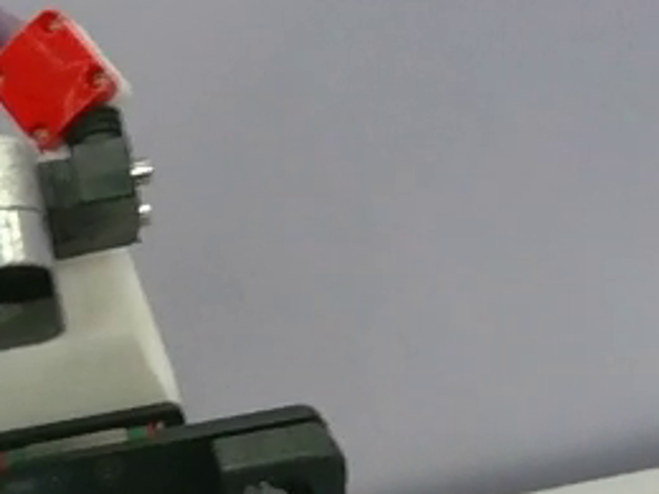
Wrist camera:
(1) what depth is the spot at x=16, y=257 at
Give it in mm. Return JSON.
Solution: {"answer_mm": 166}
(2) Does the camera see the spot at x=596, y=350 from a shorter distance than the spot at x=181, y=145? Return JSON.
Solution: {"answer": false}
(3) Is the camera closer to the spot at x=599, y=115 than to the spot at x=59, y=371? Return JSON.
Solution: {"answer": false}
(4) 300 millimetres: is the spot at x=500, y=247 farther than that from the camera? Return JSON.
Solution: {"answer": true}
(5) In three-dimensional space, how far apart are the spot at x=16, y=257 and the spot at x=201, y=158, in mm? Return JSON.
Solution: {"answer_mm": 505}
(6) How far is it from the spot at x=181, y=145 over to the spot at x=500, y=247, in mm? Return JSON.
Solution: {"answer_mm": 216}
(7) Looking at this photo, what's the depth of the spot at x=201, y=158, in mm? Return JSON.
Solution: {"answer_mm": 667}
